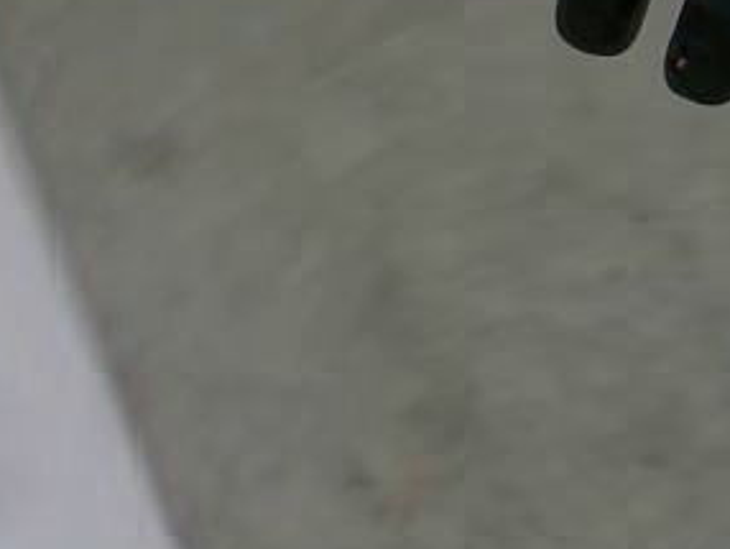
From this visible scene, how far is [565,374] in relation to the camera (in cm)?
50.9

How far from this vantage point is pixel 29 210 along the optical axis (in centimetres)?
52.5

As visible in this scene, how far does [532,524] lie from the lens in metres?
0.51

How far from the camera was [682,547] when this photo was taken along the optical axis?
50.2cm

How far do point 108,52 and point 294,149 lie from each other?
0.12 meters

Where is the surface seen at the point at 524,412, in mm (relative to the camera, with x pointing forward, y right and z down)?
(511, 80, 70)

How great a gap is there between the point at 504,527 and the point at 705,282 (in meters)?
0.16

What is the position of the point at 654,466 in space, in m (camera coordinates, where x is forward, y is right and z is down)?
(0.504, 0.143, 0.095)

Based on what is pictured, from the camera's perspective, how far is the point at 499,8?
0.52 m

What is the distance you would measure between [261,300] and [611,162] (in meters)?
0.19

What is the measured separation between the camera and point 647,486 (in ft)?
1.65

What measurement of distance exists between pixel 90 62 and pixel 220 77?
7.3cm

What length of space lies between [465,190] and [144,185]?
0.557 ft

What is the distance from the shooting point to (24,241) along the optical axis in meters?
0.51

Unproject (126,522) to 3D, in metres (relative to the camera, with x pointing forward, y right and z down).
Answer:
(0.491, -0.119, 0.124)

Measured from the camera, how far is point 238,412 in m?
0.53

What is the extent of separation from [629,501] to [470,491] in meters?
0.08

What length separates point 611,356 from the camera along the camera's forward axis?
507mm
